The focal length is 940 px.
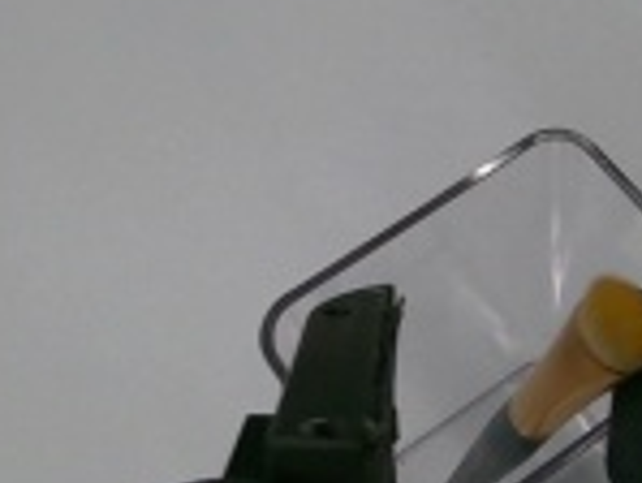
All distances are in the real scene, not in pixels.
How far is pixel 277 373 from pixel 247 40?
112 millimetres

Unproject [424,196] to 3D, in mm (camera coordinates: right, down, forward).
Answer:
(30, -13, 264)

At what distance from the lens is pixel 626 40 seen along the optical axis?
0.275 meters

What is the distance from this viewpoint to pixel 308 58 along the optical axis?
0.963 ft

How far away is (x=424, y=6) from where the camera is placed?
0.968ft

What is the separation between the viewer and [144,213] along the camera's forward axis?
0.278 metres

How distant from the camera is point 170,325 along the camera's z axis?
0.259 metres

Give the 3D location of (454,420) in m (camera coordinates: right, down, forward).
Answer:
(0.034, 0.045, 0.230)

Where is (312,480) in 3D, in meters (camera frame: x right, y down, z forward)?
(-0.001, 0.020, 0.076)

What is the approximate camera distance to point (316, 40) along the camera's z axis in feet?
0.971

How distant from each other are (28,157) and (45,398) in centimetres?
7.9

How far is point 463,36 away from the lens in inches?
11.29

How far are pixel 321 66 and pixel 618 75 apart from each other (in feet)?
0.293

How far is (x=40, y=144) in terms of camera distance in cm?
29.7

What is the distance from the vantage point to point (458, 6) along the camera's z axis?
293 millimetres

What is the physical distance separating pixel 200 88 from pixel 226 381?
0.097 metres

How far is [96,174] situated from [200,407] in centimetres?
8.3
